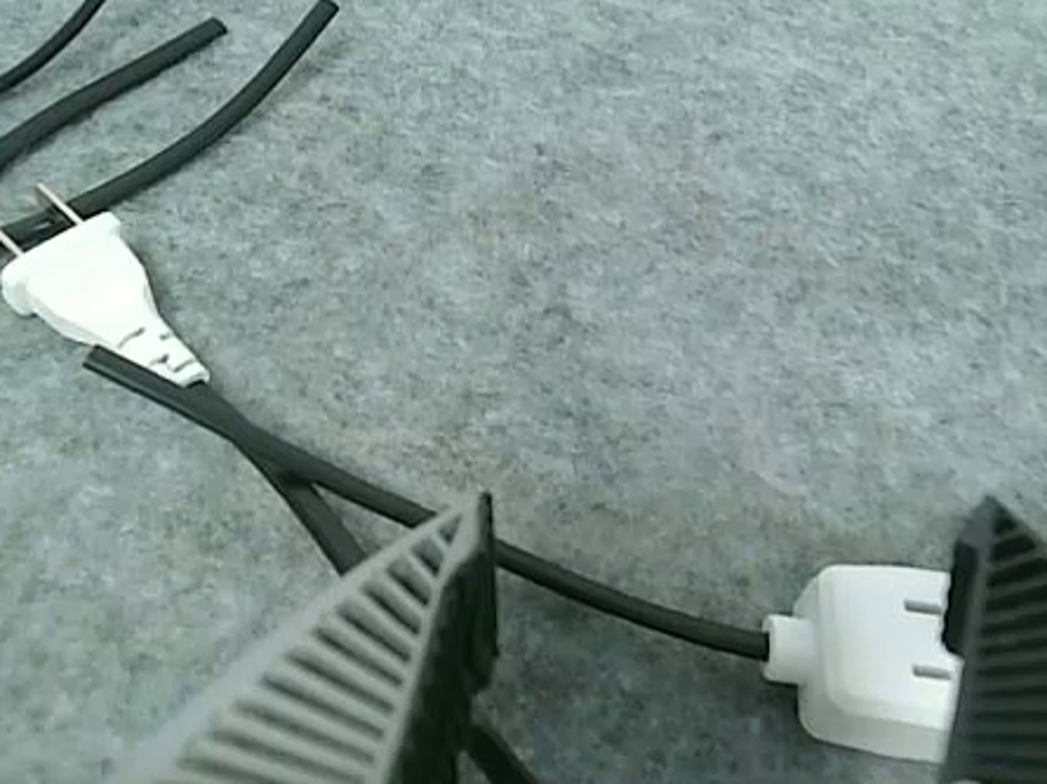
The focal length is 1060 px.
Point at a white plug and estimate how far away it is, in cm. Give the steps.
Location: (869, 665)
Edges: (856, 747), (865, 566)
Apparent size = √((865 - 856)² + (747 - 566)²) = 181 px
Physical size ≈ 2.8 cm
Depth = focal length × physical size / apparent size = 1060 × 2.8 / 181 = 16.4 cm
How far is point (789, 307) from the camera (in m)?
0.216
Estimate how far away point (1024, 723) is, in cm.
8.9
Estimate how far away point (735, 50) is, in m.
0.255
